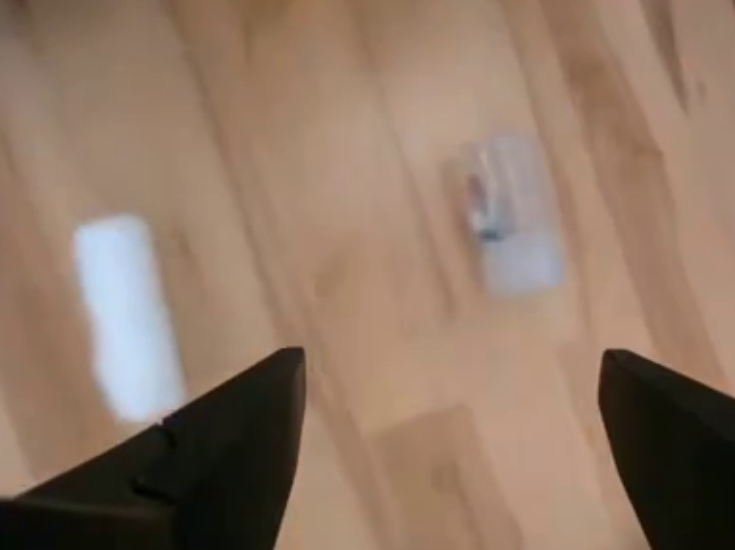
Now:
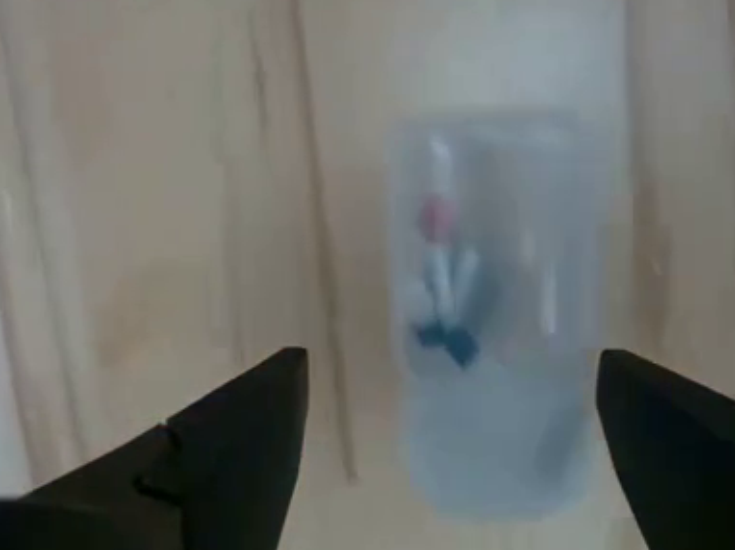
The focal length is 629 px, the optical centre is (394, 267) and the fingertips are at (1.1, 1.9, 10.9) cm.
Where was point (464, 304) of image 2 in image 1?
[496, 219]
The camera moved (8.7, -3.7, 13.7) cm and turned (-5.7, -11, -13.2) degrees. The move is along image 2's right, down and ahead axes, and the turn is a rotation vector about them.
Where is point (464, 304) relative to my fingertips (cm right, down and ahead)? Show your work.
Same point in image 1: (496, 219)
Lens distortion: small
Without the rotation = (496, 219) rotated by (5.7, 11, 13.2) degrees = (643, 192)
Parallax in x = 643 − 464 = 179 px
Pixels from centre = 643 − 394 = 249 px
Depth = (focal length × move right − pixels from centre × move ahead) ÷ parallax = (629 × 8.7 − 249 × 13.7) ÷ 179 = (5472.3 − 3411.3) ÷ 179 = 2061 ÷ 179 = 11.5 cm
Right of the camera = (x − centre x) × depth ÷ focal length = (464 − 394) × 11.5 ÷ 629 = 1.3 cm
Down from the camera = (y − centre y) × depth ÷ focal length = (304 − 267) × 11.5 ÷ 629 = 0.7 cm
From the fingertips = (right, down, depth) − fingertips = (1.3, 0.7, 11.5) − (1.1, 1.9, 10.9) = (0.2, -1.2, 0.6) cm
Is that point where the fingertips would close? maybe
